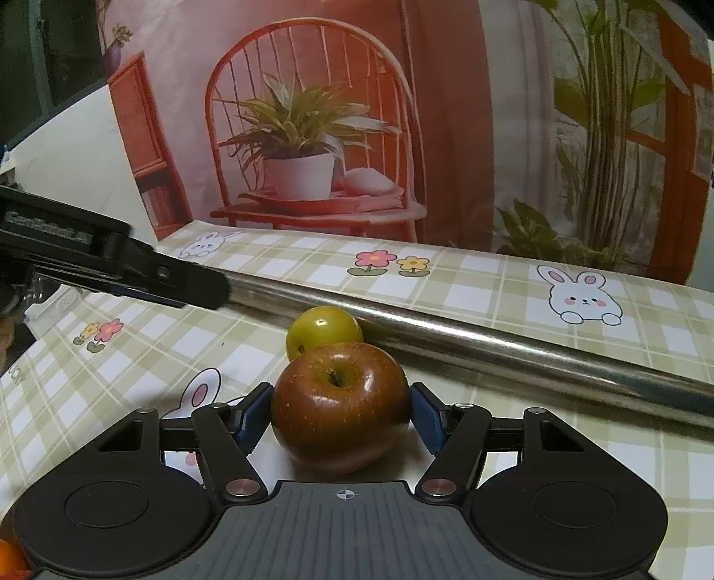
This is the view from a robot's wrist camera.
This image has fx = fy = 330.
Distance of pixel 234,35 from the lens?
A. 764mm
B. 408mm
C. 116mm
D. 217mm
B
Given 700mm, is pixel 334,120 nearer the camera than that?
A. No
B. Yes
B
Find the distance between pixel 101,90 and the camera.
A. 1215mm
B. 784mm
B
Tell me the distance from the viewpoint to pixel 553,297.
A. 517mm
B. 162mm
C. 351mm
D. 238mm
D
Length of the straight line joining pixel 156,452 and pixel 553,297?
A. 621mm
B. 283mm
B
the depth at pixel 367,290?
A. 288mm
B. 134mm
A
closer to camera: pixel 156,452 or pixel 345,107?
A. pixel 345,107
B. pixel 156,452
B
